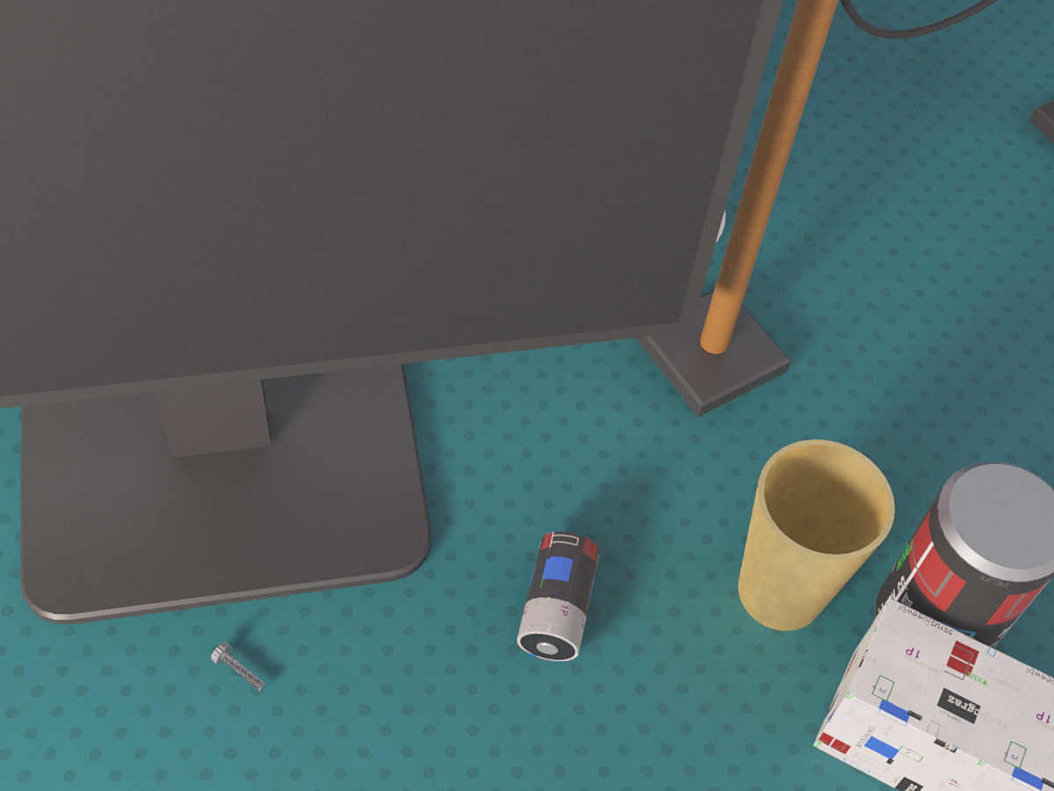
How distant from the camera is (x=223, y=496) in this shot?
80.2cm

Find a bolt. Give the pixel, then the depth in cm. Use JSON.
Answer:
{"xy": [226, 657], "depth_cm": 75.2}

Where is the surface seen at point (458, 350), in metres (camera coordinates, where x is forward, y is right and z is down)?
(0.760, -0.036, -0.024)

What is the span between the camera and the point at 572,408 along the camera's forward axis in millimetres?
863

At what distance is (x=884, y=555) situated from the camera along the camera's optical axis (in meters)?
0.822

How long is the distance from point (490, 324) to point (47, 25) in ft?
0.923

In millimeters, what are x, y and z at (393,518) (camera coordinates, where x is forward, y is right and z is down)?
(802, -74, 68)

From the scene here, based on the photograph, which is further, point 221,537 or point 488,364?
point 488,364

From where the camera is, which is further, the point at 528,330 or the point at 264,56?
the point at 528,330

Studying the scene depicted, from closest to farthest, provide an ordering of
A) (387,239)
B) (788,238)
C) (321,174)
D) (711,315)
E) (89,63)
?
(89,63) < (321,174) < (387,239) < (711,315) < (788,238)

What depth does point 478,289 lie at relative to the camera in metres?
0.719

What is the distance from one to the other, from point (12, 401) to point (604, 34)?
35.3cm

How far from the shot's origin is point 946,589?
2.343 feet

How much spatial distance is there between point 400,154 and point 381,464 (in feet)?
0.794

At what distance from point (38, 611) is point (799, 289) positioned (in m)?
0.495

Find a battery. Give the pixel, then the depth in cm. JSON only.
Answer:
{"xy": [559, 596], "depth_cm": 75.7}

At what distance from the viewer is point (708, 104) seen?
0.637m

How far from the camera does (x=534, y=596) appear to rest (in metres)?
0.763

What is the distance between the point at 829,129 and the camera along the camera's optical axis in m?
1.005
